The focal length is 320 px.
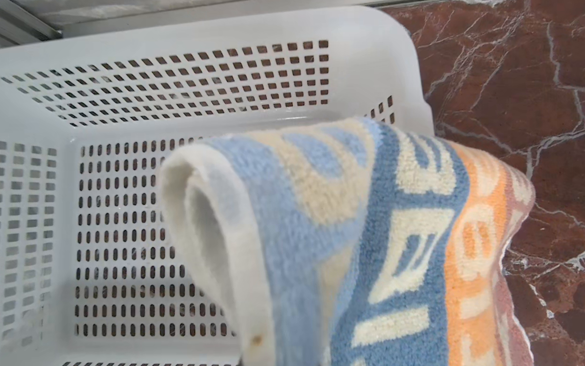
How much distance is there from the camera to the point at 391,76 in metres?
0.199

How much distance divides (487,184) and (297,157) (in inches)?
3.66

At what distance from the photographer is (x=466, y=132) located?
287 mm

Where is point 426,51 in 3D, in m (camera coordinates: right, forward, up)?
(0.123, 0.293, 0.114)

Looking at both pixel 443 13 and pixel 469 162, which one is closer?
pixel 469 162

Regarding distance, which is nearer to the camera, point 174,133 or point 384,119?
point 384,119

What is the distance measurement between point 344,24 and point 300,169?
0.152 m

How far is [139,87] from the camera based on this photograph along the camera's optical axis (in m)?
0.249

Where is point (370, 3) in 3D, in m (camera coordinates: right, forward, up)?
(0.077, 0.306, 0.165)

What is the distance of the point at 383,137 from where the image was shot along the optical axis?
0.113 metres

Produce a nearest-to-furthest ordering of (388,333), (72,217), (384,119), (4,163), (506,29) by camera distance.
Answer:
(388,333) → (384,119) → (4,163) → (506,29) → (72,217)

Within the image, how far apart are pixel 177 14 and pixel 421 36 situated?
0.253 m

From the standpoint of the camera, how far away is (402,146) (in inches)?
4.56

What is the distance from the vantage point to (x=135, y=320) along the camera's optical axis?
0.296 meters

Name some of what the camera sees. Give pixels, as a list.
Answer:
- towel [370, 269]

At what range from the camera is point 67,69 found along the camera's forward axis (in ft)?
0.741

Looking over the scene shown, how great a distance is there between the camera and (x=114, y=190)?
0.307 m
